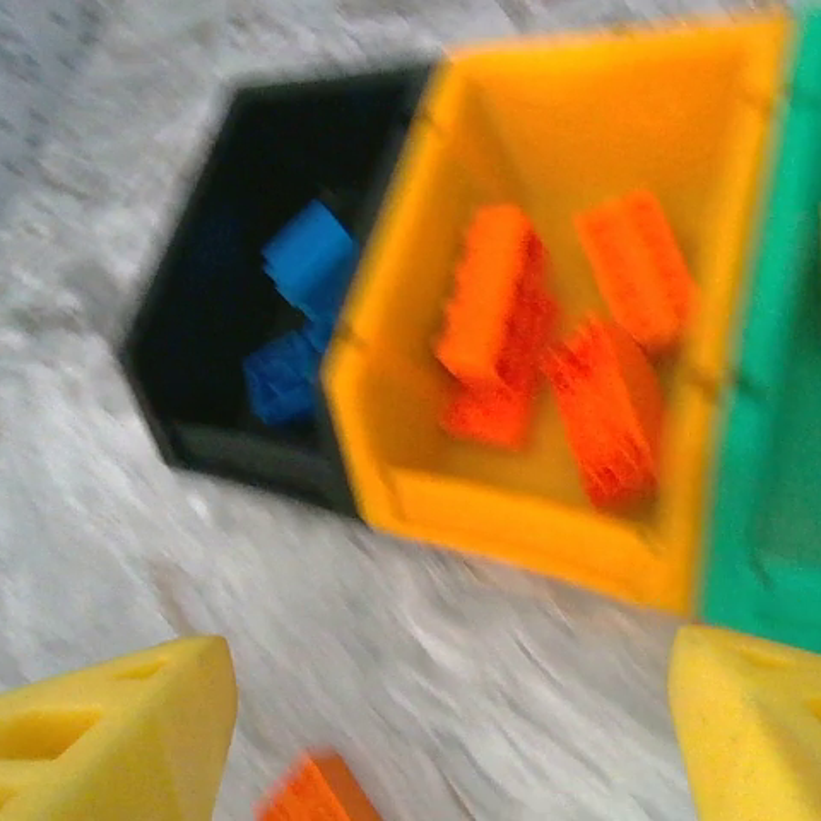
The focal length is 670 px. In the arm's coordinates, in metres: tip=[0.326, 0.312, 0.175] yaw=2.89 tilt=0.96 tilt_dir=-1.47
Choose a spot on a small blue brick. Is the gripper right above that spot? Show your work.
Small blue brick: pixel (310, 257)
Spot straight below the gripper: (659, 692)
Gap right in the image ≈ -0.125 m
Gap up in the image ≈ 0.192 m
Image right, in the arm's axes = (cos(yaw), sin(yaw)) = (cos(2.89), sin(2.89)) = (-0.969, 0.249)
Image up, in the arm's axes = (-sin(yaw), cos(yaw)) = (-0.249, -0.969)
Move = gap right × image right + gap up × image up = -0.125 × (-0.969, 0.249) + 0.192 × (-0.249, -0.969) = (0.073, -0.217) m
Target = tip + move = (0.326, 0.312) + (0.073, -0.217) = (0.399, 0.095) m
Length of the move = √(0.073² + (-0.217)²) = 0.229 m
Lined up (within 0.02 m)? 0.229 ≥ 0.02, so no
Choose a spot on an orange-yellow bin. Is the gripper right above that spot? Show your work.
Orange-yellow bin: pixel (553, 127)
Spot straight below the gripper: (659, 692)
Gap right in the image ≈ -0.001 m
Gap up in the image ≈ 0.204 m
Image right, in the arm's axes = (cos(yaw), sin(yaw)) = (cos(2.89), sin(2.89)) = (-0.969, 0.249)
Image up, in the arm's axes = (-sin(yaw), cos(yaw)) = (-0.249, -0.969)
Move = gap right × image right + gap up × image up = -0.001 × (-0.969, 0.249) + 0.204 × (-0.249, -0.969) = (-0.050, -0.198) m
Target = tip + move = (0.326, 0.312) + (-0.050, -0.198) = (0.276, 0.114) m
Length of the move = √((-0.050)² + (-0.198)²) = 0.204 m
Lined up (within 0.02 m)? 0.204 ≥ 0.02, so no
